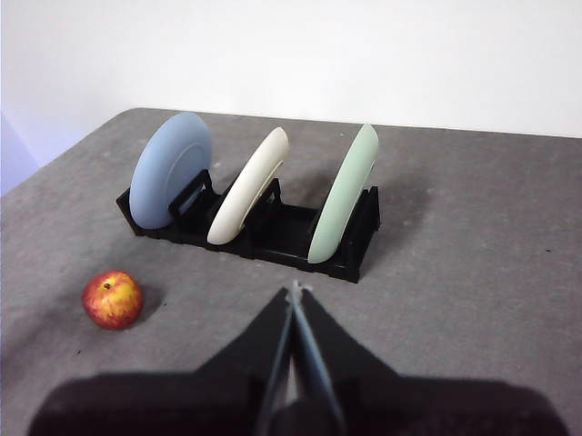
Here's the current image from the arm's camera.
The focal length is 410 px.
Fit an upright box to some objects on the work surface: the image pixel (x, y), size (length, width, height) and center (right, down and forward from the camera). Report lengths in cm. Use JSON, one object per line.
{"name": "red apple", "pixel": [113, 300], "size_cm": [6.4, 5.8, 6.4], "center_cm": [-23.1, 11.8, 55.4]}

